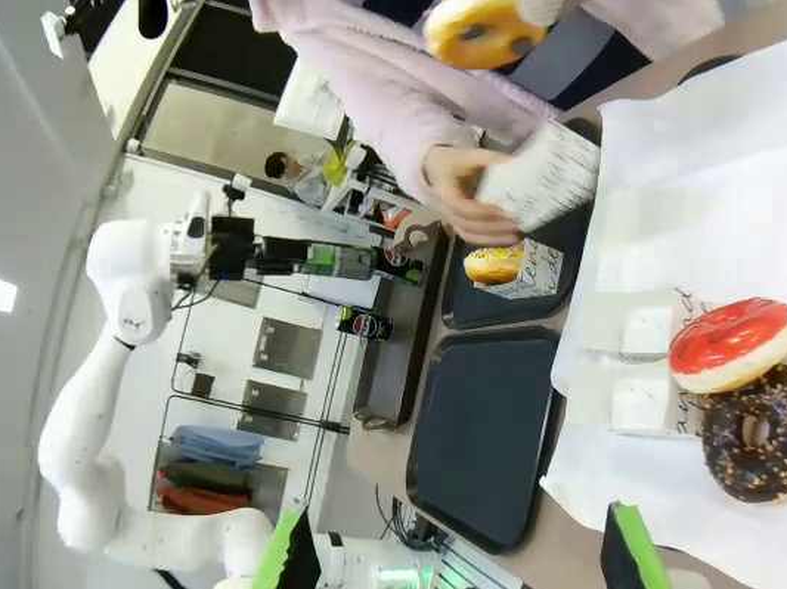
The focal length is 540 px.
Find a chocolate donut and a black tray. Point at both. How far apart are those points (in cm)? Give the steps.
Chocolate donut: at (771, 470), depth: about 27.2 cm
Black tray: at (476, 464), depth: about 64.7 cm
Gap across the image: about 15.8 cm
Depth gap = 64.7 - 27.2 = 37.5 cm
Total distance = sqrt(gap across the image^2 + depth gap^2) = sqrt(15.8^2 + 37.5^2) = 40.7 cm
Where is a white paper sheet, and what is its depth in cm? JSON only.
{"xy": [747, 182], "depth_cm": 34.7}
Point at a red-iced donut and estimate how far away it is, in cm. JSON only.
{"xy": [731, 344], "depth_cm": 27.6}
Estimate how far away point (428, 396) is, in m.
0.814
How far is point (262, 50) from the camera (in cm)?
396.5
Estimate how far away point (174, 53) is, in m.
3.730
